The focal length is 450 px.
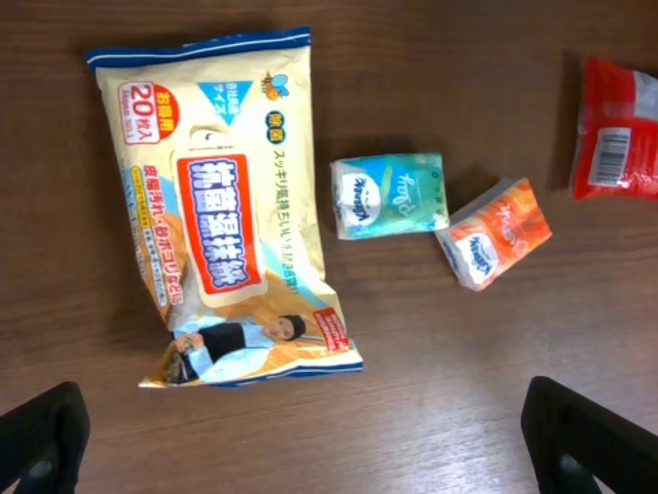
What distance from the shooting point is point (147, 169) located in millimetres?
249

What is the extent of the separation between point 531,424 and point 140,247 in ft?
0.703

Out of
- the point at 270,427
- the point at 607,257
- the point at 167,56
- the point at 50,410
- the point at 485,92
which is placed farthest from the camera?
the point at 607,257

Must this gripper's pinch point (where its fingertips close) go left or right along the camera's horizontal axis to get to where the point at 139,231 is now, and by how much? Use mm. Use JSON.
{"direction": "left", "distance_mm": 101}

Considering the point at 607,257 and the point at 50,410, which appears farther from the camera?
the point at 607,257

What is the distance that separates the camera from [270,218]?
0.904ft

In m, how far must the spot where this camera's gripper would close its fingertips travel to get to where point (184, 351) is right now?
0.162

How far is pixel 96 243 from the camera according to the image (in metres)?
0.275

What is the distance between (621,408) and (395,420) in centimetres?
21.0

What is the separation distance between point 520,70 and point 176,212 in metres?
0.286

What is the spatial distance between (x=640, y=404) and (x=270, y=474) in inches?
12.75

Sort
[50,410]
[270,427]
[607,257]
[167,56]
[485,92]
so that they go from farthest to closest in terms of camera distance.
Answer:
[607,257], [485,92], [270,427], [167,56], [50,410]

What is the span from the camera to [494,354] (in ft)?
1.165

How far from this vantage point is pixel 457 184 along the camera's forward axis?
1.127 feet

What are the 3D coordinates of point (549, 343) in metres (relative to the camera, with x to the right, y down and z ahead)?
(0.178, 0.079, 0.369)

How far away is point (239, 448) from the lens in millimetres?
302

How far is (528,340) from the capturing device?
0.363 meters

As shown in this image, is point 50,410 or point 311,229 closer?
point 50,410

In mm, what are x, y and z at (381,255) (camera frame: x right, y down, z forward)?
(38, 6, 328)

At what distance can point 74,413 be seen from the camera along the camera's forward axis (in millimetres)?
88

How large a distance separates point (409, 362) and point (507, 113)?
0.208 m

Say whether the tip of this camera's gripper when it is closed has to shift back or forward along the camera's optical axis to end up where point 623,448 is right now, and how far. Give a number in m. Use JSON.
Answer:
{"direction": "back", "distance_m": 0.025}

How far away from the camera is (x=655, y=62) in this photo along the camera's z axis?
393 millimetres

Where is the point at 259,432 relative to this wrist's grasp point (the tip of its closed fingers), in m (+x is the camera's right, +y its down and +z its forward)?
(-0.043, 0.095, 0.210)

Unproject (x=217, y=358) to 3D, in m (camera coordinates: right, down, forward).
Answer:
(-0.063, 0.063, 0.246)

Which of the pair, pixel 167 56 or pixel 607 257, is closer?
pixel 167 56

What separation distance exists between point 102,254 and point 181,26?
0.518ft
